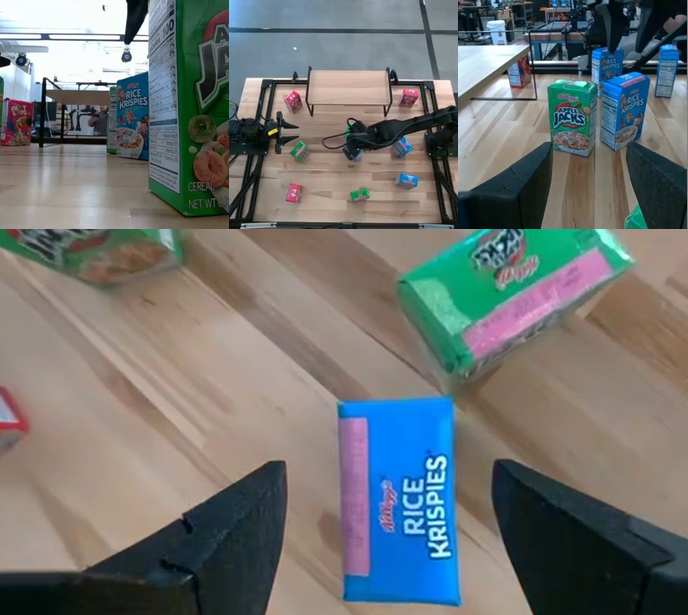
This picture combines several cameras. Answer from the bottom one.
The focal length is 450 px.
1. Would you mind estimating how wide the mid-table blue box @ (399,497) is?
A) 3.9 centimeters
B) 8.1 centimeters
A
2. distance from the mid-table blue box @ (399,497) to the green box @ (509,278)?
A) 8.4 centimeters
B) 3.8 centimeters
A
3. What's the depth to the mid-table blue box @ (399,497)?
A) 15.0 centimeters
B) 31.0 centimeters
A
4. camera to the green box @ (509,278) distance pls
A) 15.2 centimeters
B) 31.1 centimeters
A
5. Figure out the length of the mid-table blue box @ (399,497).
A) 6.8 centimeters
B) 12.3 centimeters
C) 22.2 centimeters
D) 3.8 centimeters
A
